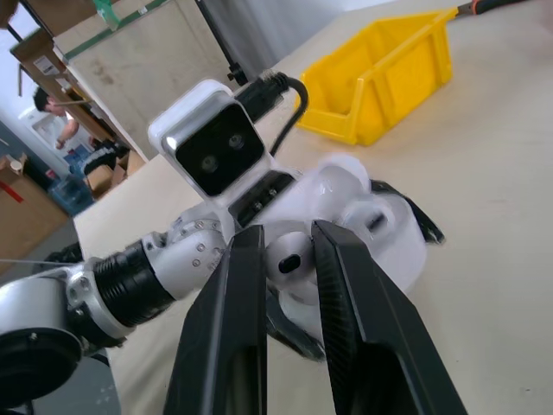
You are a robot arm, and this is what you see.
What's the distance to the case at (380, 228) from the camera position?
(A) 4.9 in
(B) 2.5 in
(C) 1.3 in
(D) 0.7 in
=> (A)
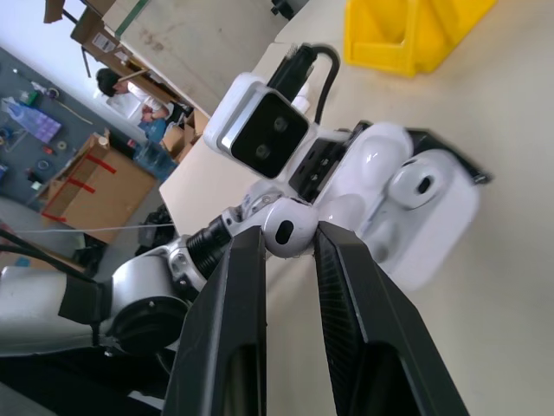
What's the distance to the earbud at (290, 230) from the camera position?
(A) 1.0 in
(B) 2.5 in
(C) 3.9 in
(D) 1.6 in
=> (C)
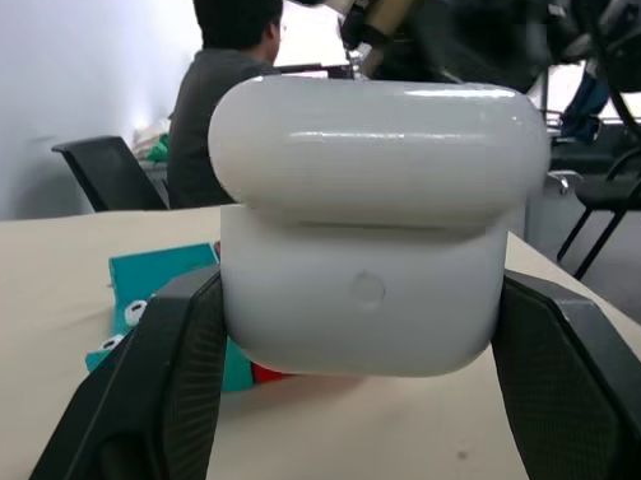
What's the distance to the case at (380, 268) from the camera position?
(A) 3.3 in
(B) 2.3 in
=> (A)
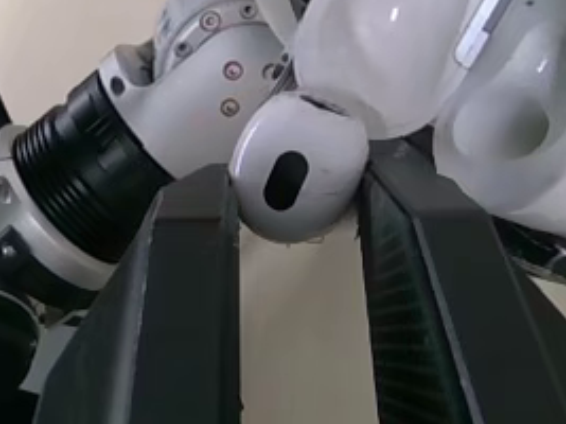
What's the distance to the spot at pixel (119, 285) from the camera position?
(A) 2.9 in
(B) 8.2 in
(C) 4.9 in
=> (A)
